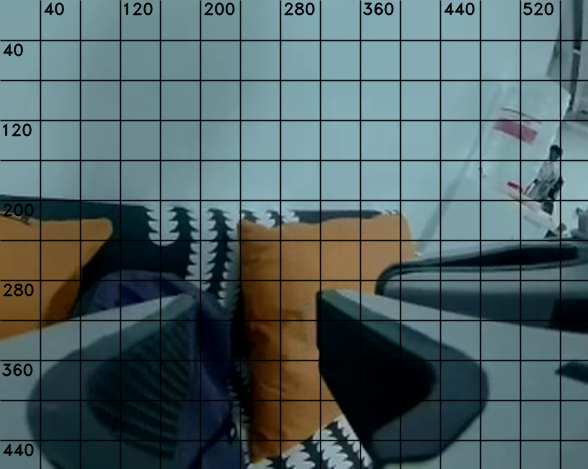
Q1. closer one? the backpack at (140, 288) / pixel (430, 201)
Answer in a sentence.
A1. It's the backpack at (140, 288).

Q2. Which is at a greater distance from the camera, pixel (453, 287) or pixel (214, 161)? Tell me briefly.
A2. pixel (214, 161)

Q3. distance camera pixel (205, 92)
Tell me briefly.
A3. Roughly 36.7 centimeters.

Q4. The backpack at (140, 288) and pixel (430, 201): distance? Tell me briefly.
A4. approx 118.2 centimeters

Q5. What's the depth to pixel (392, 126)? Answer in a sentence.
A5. It's about 70.5 centimeters away.

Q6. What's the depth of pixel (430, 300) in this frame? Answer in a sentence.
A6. It's 10.6 centimeters away.

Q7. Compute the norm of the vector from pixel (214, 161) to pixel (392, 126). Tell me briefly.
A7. roughly 49.2 centimeters

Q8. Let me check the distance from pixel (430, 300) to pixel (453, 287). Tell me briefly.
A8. About 1.0 centimeters, straight-line.

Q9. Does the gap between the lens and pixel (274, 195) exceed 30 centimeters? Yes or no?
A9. yes

